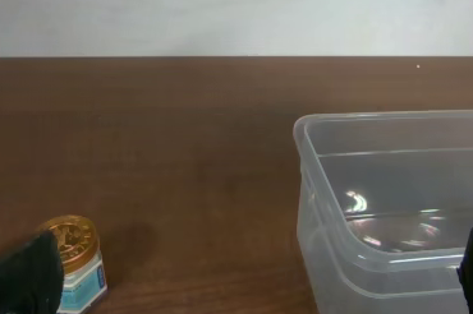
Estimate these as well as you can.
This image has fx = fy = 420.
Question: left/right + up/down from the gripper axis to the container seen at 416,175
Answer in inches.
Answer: 4.7in right; 4.9in down

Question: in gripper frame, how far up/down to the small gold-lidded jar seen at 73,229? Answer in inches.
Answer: 4.1in down

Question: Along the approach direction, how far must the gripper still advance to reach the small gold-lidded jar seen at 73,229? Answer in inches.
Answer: 4.7in

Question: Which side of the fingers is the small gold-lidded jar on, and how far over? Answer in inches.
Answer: 4.6in left

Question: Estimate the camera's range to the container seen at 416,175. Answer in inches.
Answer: 13.1in

